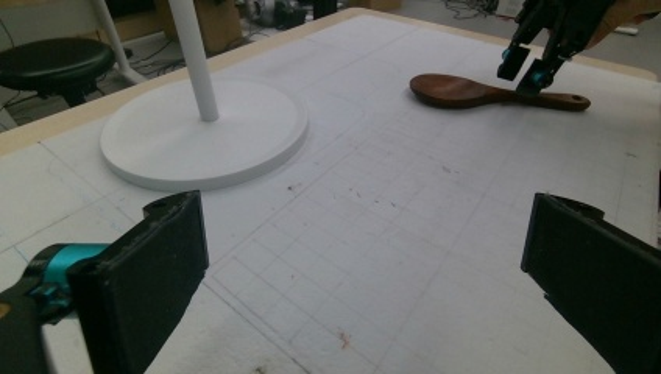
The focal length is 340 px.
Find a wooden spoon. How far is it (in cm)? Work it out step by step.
Position in the image: (446, 91)
Edges: (410, 86), (568, 110)
Span in pixels = sqrt((568 - 410)**2 + (110 - 86)**2) = 160 px
True span ~ 19.5 cm
Depth = focal length * true span / span in pixels = 340 * 19.5 / 160 = 41.4 cm
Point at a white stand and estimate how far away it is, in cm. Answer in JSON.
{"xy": [175, 148], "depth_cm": 31.7}
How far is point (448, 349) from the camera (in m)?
0.194
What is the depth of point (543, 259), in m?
0.086
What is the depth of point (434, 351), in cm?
19.3
